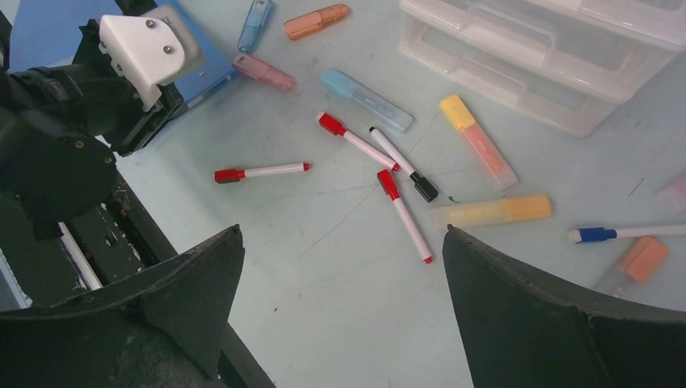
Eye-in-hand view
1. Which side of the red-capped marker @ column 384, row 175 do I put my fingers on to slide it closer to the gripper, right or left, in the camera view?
Right
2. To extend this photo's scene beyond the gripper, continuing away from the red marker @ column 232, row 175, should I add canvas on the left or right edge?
Right
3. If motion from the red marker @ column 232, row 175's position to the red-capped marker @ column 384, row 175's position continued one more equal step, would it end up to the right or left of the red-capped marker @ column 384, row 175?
Right
